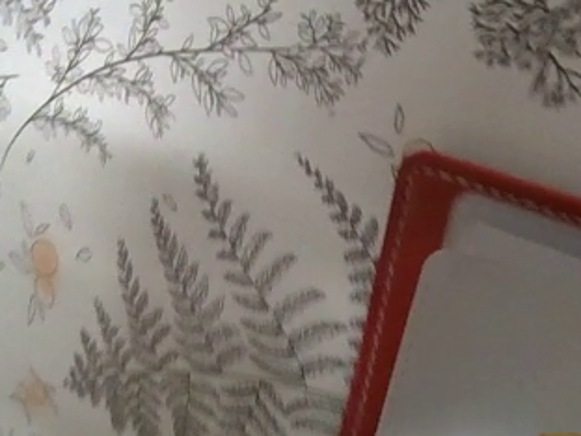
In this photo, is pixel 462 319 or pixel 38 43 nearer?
pixel 462 319

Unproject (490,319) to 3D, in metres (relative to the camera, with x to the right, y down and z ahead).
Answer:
(0.035, 0.018, 0.128)

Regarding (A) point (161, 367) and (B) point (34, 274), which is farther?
(B) point (34, 274)

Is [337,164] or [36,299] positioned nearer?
[337,164]

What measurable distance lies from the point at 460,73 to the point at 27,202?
5.50 inches

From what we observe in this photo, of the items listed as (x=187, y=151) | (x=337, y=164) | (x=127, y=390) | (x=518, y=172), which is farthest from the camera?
(x=127, y=390)

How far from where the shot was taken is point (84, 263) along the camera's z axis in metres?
0.200

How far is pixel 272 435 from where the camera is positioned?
0.166 metres

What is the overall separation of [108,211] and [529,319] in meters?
0.112

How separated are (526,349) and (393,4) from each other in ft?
0.215

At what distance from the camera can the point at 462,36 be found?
0.124 meters

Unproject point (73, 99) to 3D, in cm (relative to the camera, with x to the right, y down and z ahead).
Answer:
(-5.7, -3.1, 19.3)

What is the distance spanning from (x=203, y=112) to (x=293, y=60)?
2.8cm

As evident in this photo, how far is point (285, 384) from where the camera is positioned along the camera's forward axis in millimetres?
161

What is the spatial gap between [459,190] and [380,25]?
0.112 feet

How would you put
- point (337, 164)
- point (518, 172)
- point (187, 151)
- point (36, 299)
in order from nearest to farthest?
point (518, 172), point (337, 164), point (187, 151), point (36, 299)

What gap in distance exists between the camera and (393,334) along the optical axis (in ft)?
0.460

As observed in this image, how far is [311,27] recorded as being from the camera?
0.143 metres

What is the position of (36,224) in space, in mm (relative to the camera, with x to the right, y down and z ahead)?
(-74, 2, 212)

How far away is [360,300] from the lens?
14.5 centimetres

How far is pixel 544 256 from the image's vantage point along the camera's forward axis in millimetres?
120

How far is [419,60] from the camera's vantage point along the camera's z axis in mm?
130
